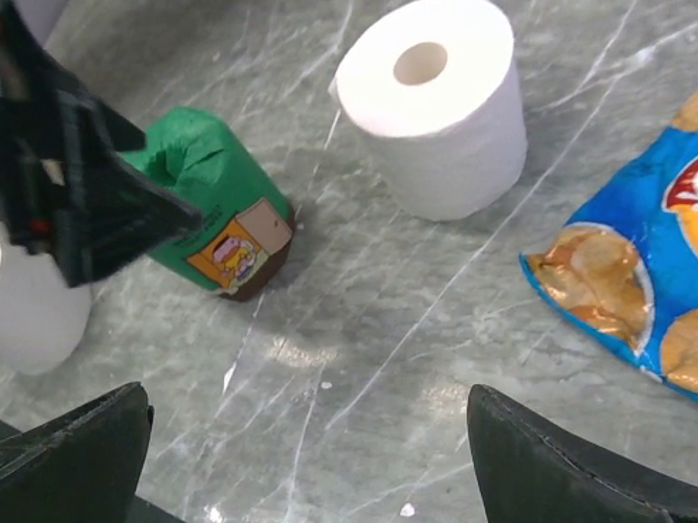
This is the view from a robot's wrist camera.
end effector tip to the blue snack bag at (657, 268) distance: 26.7 cm
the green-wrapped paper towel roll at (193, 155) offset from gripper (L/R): left by 8.9 cm
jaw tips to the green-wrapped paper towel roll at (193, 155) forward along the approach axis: 26.1 cm
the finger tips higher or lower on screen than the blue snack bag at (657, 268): lower
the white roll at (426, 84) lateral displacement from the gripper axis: right by 6.5 cm
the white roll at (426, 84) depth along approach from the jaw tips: 25.3 cm
